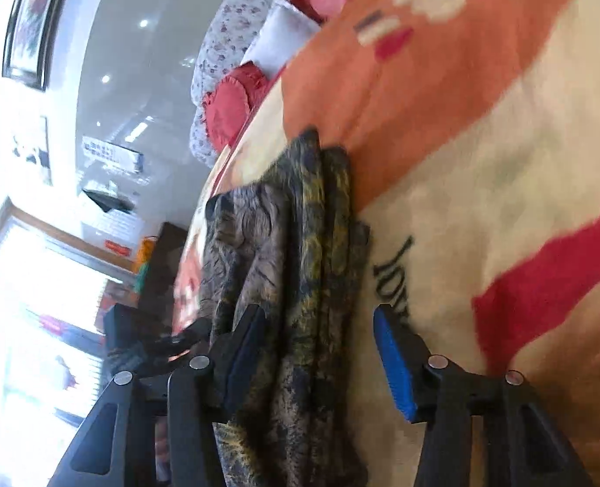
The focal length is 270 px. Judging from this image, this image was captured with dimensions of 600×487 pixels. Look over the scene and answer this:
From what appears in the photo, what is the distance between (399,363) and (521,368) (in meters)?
0.05

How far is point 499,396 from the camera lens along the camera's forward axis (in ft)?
0.17

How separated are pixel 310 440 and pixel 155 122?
5.347 feet

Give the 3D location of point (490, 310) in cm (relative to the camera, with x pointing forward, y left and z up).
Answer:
(8.3, -7.4, -2.6)

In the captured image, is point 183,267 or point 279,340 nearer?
point 279,340

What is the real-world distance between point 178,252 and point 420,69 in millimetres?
2096

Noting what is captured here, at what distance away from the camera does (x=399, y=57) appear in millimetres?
132

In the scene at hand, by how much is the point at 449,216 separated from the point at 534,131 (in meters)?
0.06

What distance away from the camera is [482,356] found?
8.0cm

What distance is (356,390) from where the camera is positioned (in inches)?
4.45

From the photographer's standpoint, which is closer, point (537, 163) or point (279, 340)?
point (537, 163)

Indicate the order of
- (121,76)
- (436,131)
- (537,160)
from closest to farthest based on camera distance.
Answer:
(537,160) < (436,131) < (121,76)

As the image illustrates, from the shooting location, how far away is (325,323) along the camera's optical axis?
0.12 m

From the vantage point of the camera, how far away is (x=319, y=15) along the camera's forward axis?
0.56 metres

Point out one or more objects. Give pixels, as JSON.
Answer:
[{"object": "garment", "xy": [302, 254]}]

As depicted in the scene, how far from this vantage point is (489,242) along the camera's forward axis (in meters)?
0.09

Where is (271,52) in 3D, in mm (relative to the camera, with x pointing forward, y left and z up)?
(623, 91, 541)

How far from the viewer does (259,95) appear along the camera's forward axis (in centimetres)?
64.9
